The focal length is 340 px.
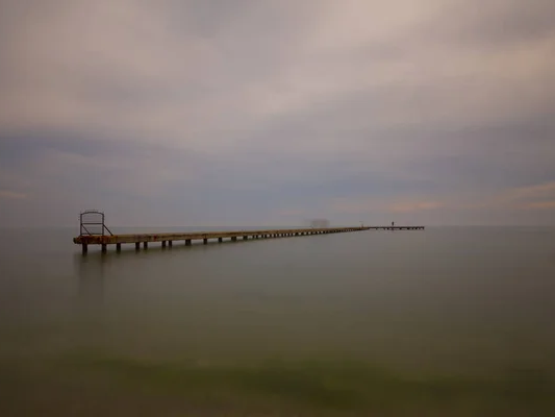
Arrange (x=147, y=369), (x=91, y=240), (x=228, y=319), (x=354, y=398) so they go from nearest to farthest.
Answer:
(x=354, y=398)
(x=147, y=369)
(x=228, y=319)
(x=91, y=240)

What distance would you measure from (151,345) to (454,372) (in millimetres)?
5447

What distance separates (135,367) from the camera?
5.60 meters

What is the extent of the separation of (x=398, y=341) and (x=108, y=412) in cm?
548

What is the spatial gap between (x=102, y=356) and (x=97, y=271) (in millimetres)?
12481

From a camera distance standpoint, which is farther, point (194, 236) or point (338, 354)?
point (194, 236)

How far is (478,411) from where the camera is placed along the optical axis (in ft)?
14.6

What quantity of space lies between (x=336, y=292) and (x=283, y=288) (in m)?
2.16

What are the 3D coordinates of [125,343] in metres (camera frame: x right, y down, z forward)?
(-3.00, 2.67, 6.82)

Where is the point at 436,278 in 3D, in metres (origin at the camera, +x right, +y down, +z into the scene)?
(7.48, 3.32, 16.09)

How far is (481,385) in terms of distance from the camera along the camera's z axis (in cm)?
517

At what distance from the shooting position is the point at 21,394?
185 inches

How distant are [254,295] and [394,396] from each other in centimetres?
761

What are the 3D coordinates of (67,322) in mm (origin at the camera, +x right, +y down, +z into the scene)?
(-5125, 2790, 8427)

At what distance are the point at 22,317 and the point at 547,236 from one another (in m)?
88.3

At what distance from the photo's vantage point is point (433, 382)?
5220 mm

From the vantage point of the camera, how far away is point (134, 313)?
920 centimetres

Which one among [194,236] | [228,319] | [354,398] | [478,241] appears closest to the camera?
[354,398]

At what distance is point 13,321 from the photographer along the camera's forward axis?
858cm

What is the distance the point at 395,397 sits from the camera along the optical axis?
4750 millimetres

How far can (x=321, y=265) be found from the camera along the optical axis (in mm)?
21084

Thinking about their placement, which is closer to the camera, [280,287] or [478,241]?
[280,287]

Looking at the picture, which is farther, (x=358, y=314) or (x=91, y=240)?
(x=91, y=240)
